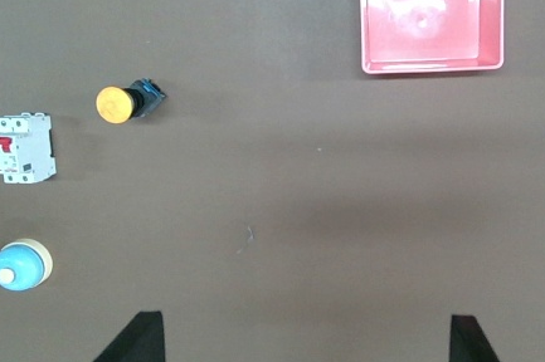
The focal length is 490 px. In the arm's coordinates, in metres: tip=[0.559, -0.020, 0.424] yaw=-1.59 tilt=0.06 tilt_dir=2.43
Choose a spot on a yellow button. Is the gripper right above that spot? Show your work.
Yellow button: at (116, 104)
Going straight down, the gripper lands at: (346, 141)
Offset right in the picture ≈ -0.237 m
Offset up in the picture ≈ 0.053 m
Picture right, in the arm's axes = (cos(yaw), sin(yaw)) = (cos(-1.59), sin(-1.59)) = (-0.019, -1.000)
Picture up, in the arm's axes = (-sin(yaw), cos(yaw)) = (1.000, -0.019)
Move = offset right × picture right + offset up × picture up = -0.237 × (-0.019, -1.000) + 0.053 × (1.000, -0.019) = (0.058, 0.236) m
New position = tip + move = (0.559, -0.020) + (0.058, 0.236) = (0.617, 0.216) m
Length of the move = √(0.058² + 0.236²) = 0.243 m
Lined up (within 0.02 m)? 0.243 ≥ 0.02, so no
